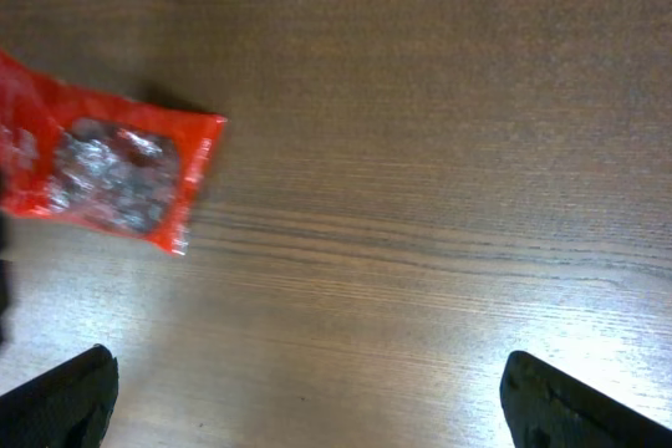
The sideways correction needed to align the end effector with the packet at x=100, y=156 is 13.8 cm to the left.
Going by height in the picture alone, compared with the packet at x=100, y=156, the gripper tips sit lower.
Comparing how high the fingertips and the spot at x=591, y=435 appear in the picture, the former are higher.
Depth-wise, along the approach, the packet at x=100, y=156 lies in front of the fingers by 18.6 cm.
